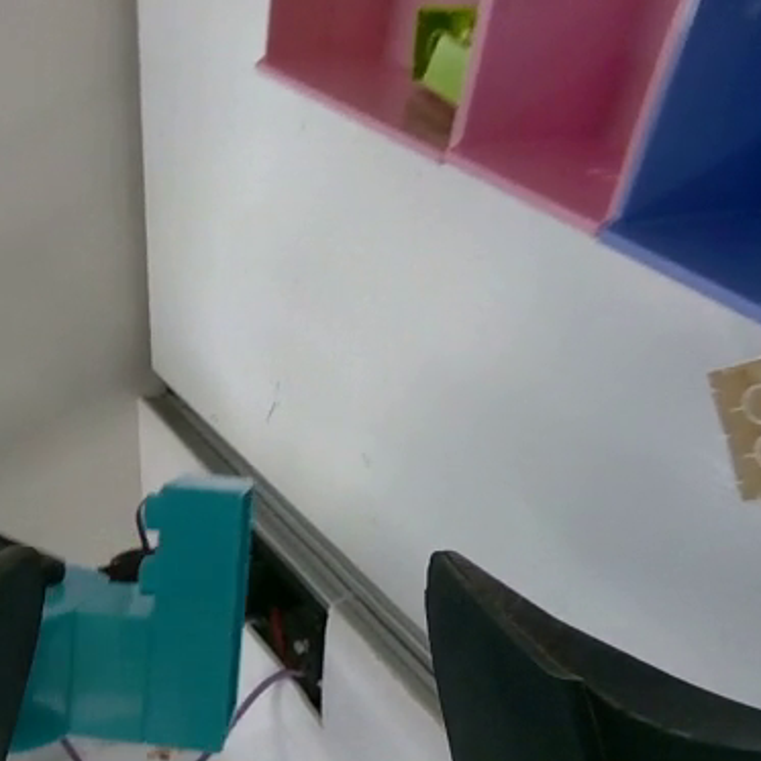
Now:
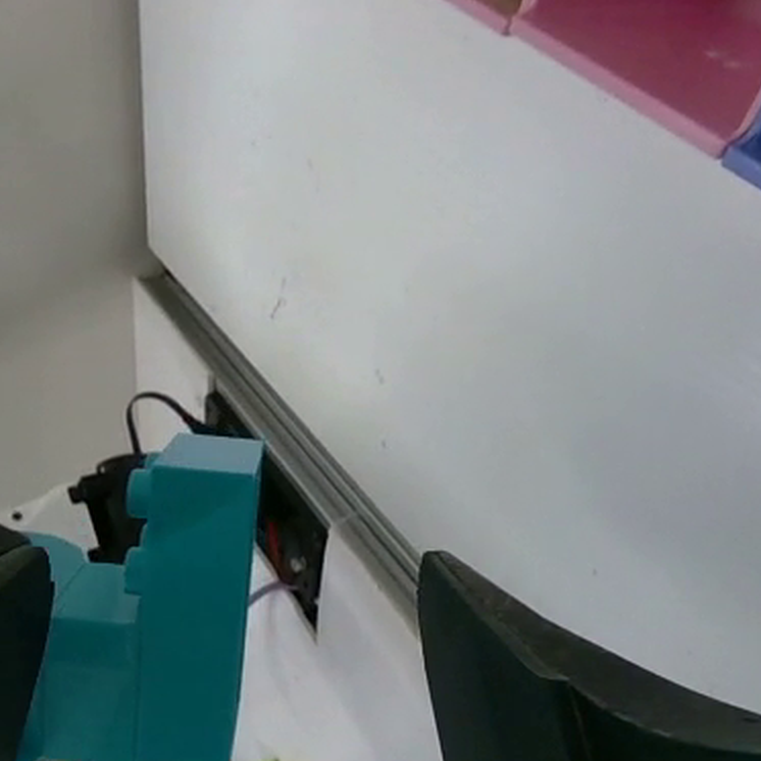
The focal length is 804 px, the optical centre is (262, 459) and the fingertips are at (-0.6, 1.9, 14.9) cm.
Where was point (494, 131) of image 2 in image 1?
[443, 242]
